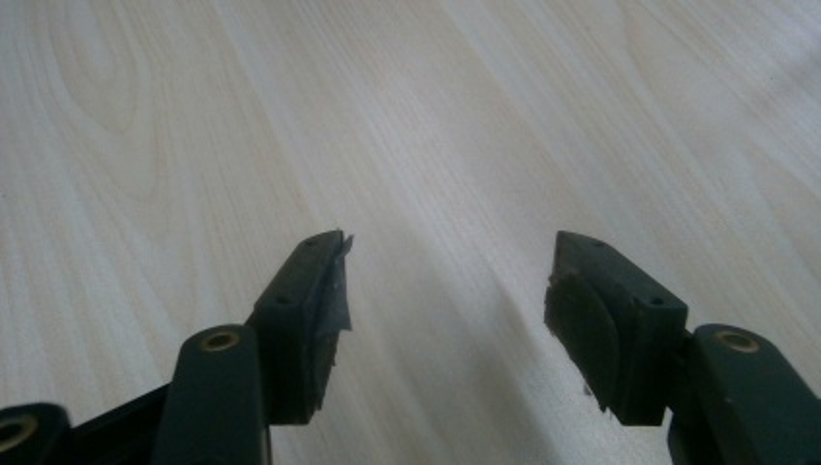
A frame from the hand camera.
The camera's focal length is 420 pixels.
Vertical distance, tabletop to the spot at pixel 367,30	0.0 centimeters
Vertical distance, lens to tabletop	13.2 centimeters
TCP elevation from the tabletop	2.3 centimeters
